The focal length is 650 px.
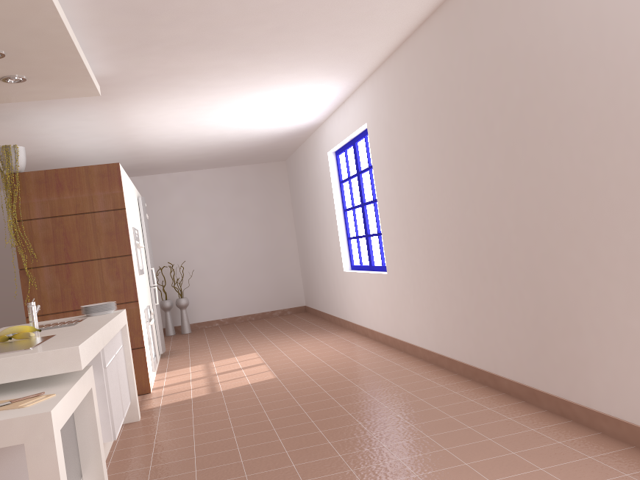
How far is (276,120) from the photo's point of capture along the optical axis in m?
7.25

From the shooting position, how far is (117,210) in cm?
563

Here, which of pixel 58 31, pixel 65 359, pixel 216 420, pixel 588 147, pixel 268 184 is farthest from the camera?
pixel 268 184

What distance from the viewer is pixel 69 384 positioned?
269 cm

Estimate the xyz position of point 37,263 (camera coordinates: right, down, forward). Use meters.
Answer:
(-2.35, 0.20, 5.49)

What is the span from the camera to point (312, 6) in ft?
12.9

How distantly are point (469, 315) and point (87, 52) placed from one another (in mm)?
3049

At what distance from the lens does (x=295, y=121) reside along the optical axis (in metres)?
7.48

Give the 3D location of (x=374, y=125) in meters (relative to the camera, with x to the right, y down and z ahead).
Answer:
(0.49, -1.04, 5.90)

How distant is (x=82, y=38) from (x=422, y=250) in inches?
111

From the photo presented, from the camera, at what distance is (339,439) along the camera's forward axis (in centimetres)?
357

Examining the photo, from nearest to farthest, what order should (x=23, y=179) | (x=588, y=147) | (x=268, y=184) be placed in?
(x=588, y=147) → (x=23, y=179) → (x=268, y=184)

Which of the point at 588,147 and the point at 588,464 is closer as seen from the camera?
the point at 588,464

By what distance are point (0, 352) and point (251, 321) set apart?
7.58m

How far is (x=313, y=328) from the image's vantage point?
27.8 ft

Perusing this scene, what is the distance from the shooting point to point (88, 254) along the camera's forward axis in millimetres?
5573

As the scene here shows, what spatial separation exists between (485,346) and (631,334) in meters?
1.51

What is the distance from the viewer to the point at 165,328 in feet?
32.7

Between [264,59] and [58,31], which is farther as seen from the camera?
[264,59]

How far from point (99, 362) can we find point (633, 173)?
9.37 ft

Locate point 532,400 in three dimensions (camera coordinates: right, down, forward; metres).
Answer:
(1.21, 0.92, 3.68)

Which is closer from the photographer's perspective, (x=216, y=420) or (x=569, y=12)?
(x=569, y=12)

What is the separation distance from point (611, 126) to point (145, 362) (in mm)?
4274
